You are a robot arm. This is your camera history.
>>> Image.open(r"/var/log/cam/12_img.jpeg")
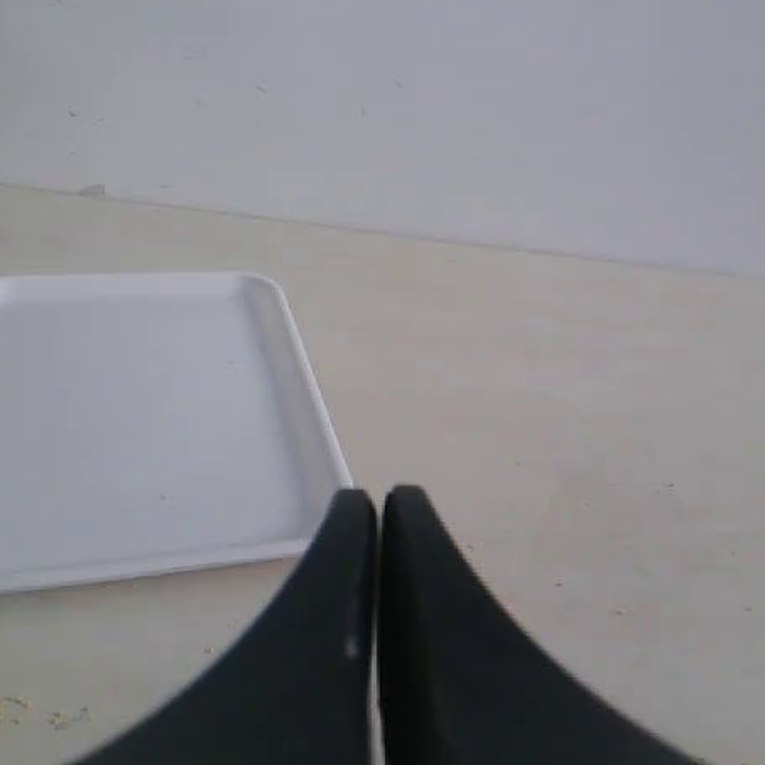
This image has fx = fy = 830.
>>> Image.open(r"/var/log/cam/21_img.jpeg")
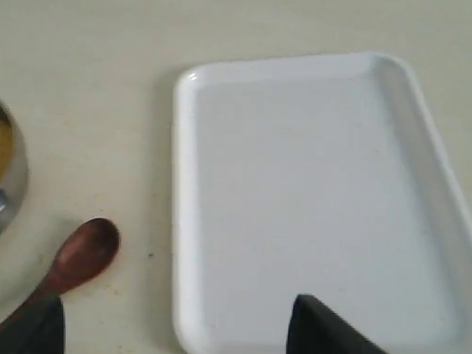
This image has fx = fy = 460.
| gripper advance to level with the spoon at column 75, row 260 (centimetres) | 19.0 |
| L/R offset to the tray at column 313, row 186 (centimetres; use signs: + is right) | 10.2 |
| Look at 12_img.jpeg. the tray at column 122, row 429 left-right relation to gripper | left |
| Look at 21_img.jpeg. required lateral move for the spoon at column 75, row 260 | left |
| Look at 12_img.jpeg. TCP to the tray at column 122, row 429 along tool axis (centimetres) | 28.1 |
